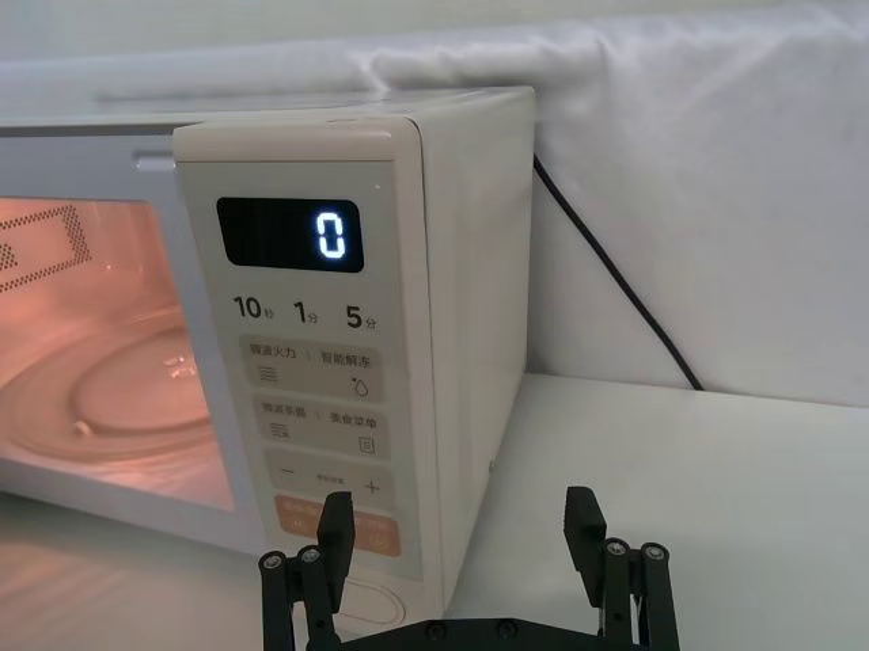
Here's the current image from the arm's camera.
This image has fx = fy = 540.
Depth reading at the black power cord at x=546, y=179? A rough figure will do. The depth is 17 inches.
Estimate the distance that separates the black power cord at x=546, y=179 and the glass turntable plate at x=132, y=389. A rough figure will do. ~14 inches
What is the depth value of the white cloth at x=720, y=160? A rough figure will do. The white cloth at x=720, y=160 sits about 15 inches away.
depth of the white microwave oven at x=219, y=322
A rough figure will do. Close to 8 inches.
